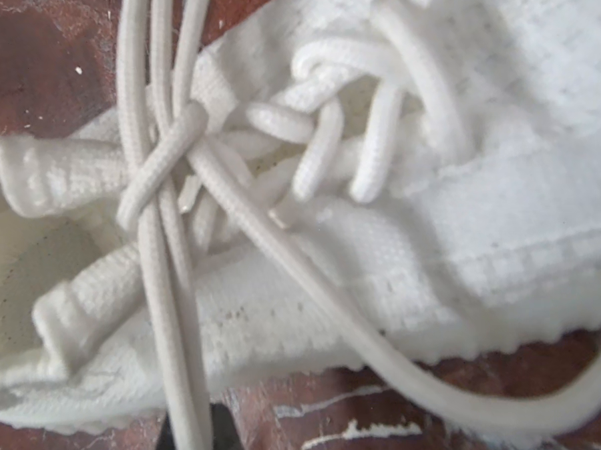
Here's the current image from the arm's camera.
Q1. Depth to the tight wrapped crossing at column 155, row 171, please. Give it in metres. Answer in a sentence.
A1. The z-distance from the camera to the tight wrapped crossing at column 155, row 171 is 0.070 m.

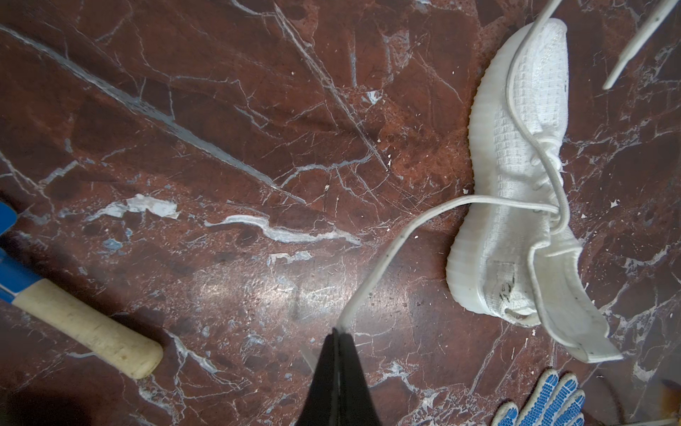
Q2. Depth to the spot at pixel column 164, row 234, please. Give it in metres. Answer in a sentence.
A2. The z-distance from the camera to the spot at pixel column 164, row 234 is 0.176 m.

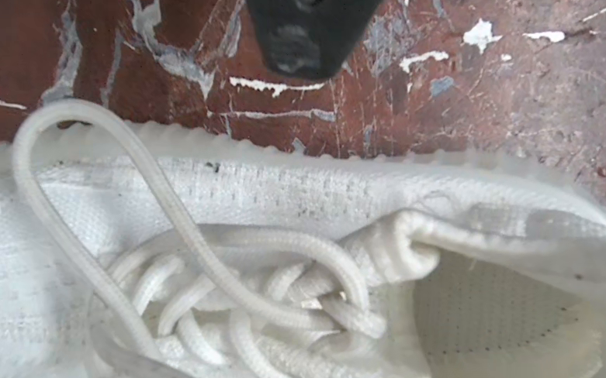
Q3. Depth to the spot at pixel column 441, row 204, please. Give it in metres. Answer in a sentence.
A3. The z-distance from the camera to the spot at pixel column 441, row 204 is 0.147 m.

